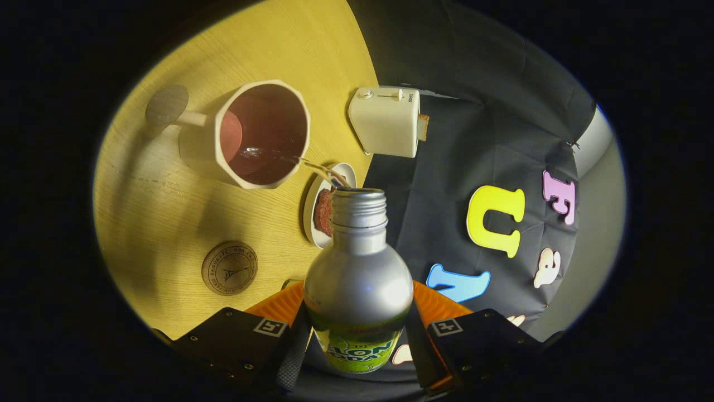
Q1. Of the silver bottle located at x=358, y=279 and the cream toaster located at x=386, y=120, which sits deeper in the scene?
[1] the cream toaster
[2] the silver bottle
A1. 1

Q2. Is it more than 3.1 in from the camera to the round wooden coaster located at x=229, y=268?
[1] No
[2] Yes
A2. 2

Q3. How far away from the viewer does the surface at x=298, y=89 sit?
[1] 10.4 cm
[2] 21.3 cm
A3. 2

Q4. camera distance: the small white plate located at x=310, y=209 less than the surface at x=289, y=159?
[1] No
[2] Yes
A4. 1

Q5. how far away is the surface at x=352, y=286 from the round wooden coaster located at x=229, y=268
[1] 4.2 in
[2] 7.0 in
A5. 2

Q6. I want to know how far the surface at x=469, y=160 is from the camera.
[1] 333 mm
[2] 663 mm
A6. 2

